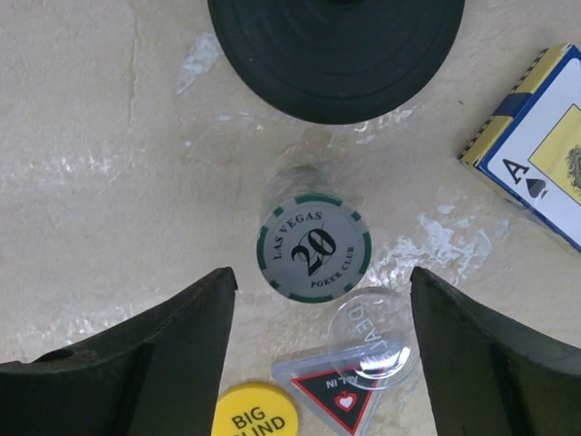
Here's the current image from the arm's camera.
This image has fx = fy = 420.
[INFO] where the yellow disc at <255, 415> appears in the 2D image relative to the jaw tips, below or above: Below
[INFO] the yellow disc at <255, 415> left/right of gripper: Left
